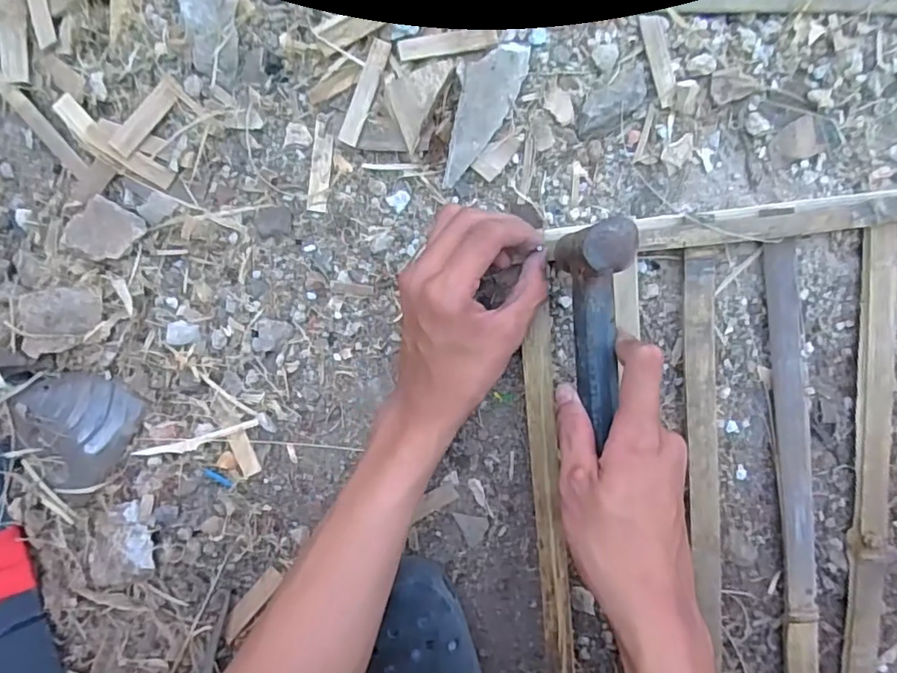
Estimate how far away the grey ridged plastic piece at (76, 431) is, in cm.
42.9
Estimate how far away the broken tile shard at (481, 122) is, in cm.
40.1
